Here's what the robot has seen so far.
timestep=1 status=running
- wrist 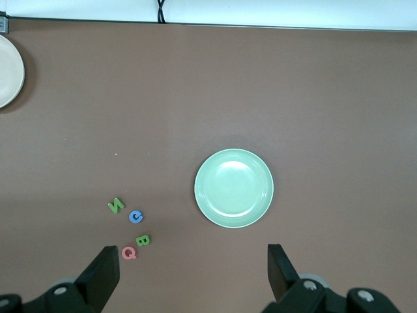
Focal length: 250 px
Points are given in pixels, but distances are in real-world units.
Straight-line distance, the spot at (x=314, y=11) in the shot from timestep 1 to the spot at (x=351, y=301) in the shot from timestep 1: 27.6 inches.
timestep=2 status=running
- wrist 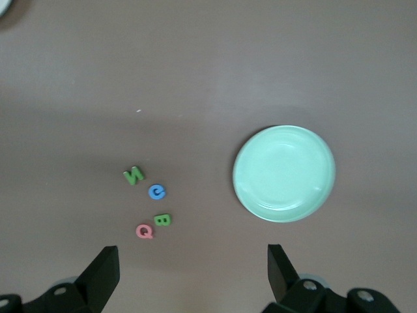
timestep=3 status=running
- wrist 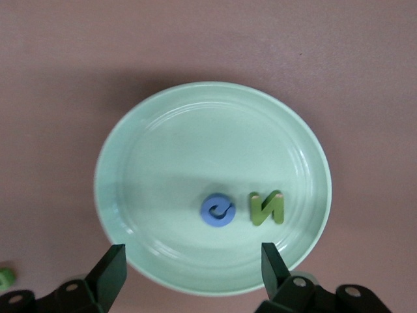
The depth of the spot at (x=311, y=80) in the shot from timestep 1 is 26.1 inches.
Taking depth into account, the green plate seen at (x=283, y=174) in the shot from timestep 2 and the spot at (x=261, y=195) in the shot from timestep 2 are 2.6 inches apart.
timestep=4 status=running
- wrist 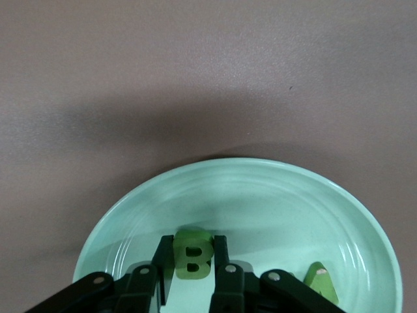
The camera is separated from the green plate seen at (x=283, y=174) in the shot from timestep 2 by 20.5 inches.
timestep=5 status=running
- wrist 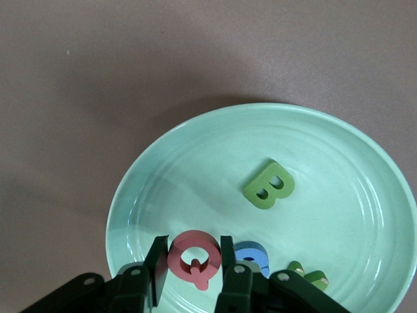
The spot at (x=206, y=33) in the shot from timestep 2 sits 18.5 inches from the camera.
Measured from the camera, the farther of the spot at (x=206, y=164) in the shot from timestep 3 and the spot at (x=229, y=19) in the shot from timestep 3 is the spot at (x=206, y=164) in the shot from timestep 3.
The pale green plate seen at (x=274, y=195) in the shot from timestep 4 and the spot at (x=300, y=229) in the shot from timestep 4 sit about 1.2 inches from each other.
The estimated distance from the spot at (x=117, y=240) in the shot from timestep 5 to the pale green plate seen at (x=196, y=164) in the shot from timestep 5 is 2.9 inches.
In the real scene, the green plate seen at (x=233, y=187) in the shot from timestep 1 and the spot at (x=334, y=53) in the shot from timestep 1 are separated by 17.7 inches, point to point.
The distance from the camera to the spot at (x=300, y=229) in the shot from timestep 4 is 6.4 inches.
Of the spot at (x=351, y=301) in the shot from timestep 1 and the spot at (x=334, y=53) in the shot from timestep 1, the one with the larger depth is the spot at (x=334, y=53) in the shot from timestep 1.
